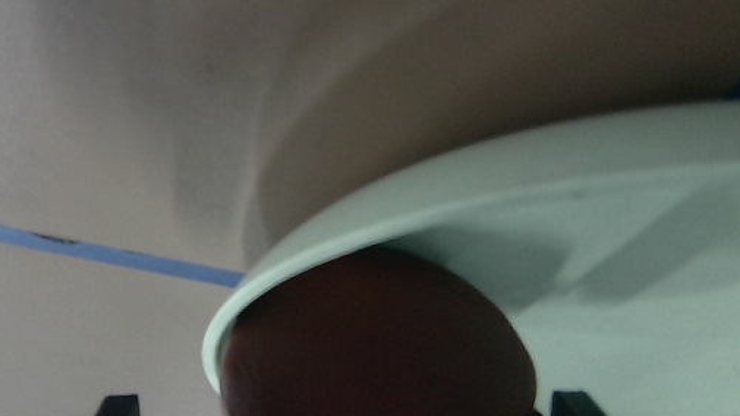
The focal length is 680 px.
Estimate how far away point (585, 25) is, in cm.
9.5
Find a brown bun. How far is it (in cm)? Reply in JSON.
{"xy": [374, 362], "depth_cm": 12.5}
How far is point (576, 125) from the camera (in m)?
0.092
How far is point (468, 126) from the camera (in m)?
0.115
